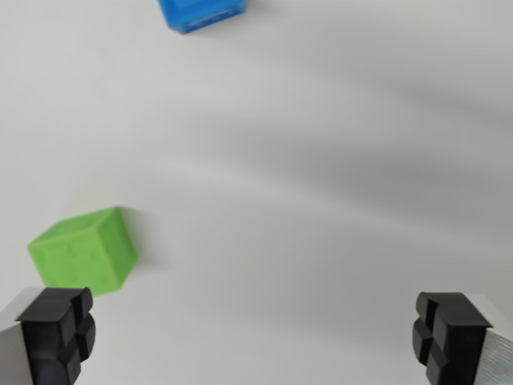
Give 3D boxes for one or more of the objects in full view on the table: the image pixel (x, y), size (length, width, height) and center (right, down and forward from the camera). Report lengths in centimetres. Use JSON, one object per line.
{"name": "green block", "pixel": [95, 251], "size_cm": [5.6, 5.5, 5.4], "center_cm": [-13.3, 4.7, 33.0]}

